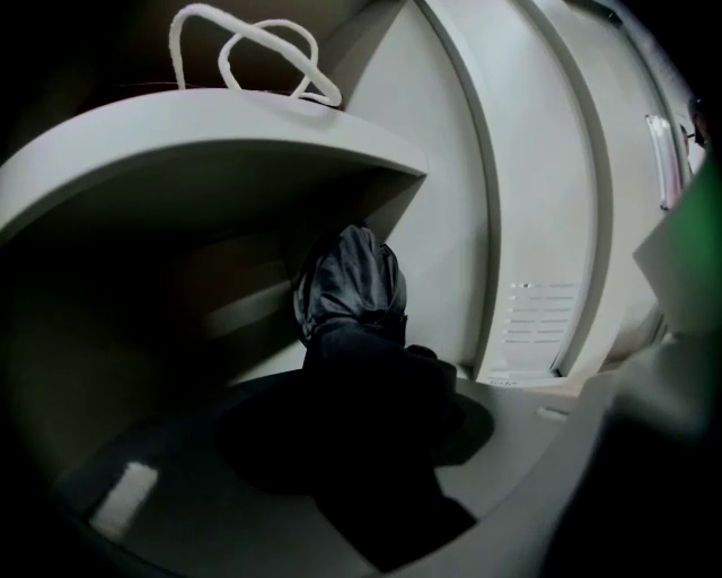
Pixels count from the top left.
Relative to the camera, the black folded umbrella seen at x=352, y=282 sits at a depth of 11.2 centimetres.
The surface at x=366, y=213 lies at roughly 16.7 centimetres from the camera.
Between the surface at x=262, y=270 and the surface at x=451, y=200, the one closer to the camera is the surface at x=451, y=200.
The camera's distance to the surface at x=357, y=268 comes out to 11.4 centimetres.
